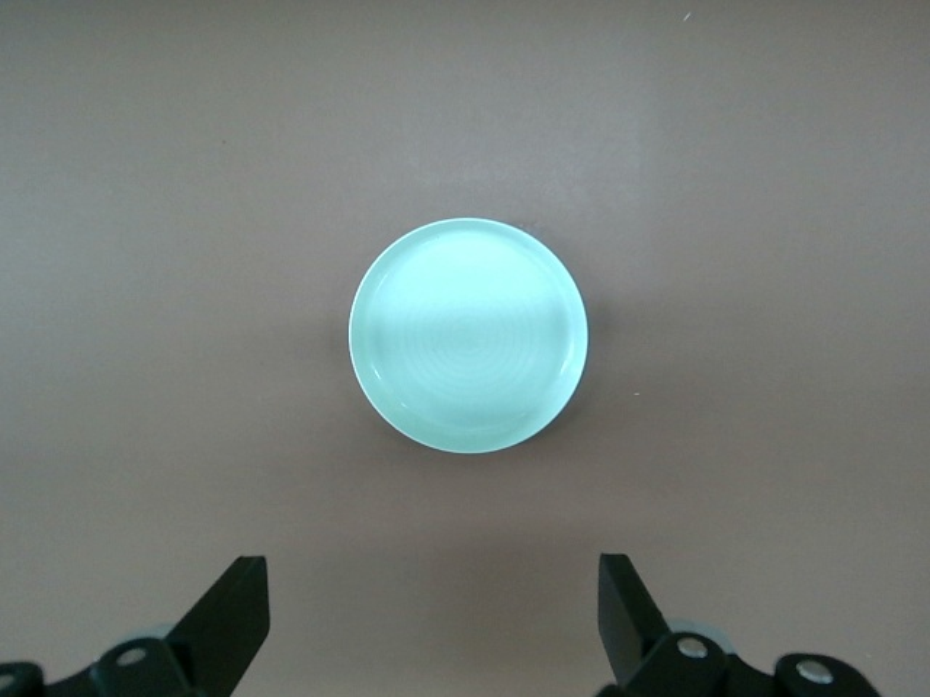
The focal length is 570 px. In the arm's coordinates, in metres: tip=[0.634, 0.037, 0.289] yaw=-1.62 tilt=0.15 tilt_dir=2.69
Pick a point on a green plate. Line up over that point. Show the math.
Green plate: at (470, 325)
Where the gripper would land: (477, 351)
Gap right in the picture ≈ -0.006 m
Gap up in the picture ≈ 0.022 m
Picture right, in the arm's axes = (cos(yaw), sin(yaw)) = (cos(-1.62), sin(-1.62)) = (-0.049, -0.999)
Picture up, in the arm's axes = (-sin(yaw), cos(yaw)) = (0.999, -0.049)
Move = gap right × picture right + gap up × picture up = -0.006 × (-0.049, -0.999) + 0.022 × (0.999, -0.049) = (0.022, 0.005) m
Goal = tip + move = (0.634, 0.037) + (0.022, 0.005) = (0.656, 0.042) m
Length of the move = √(0.022² + 0.005²) = 0.023 m
Lined up before the move (within 0.02 m)? 0.023 ≥ 0.02, so no
